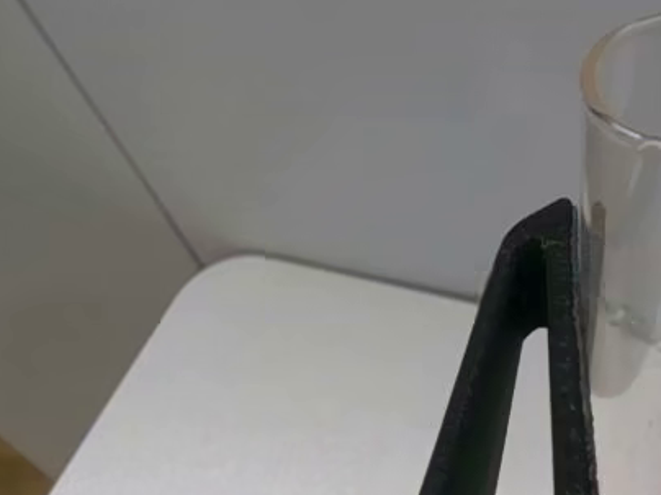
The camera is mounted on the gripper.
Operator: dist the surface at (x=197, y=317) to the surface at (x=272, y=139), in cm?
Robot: 10.4 cm
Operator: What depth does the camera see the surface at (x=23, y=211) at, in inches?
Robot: 22.1 in
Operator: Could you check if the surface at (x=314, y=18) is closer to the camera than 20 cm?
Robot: No
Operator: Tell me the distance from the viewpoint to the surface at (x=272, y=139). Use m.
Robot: 0.402 m
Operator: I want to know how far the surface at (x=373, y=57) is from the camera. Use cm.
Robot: 33.4 cm
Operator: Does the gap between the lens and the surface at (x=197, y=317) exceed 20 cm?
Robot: Yes
